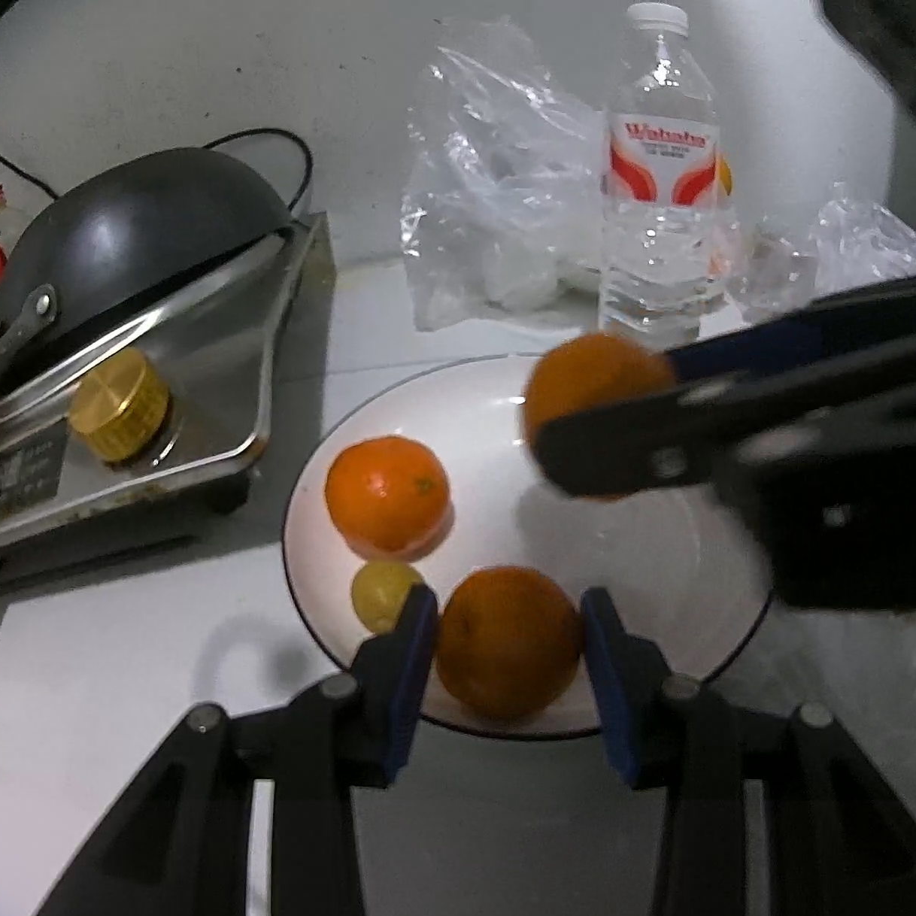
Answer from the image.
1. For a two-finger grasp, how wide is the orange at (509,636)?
About 0.036 meters.
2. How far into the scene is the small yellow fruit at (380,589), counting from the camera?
Maybe 0.130 meters.
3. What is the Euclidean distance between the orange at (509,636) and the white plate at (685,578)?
Approximately 0.081 meters.
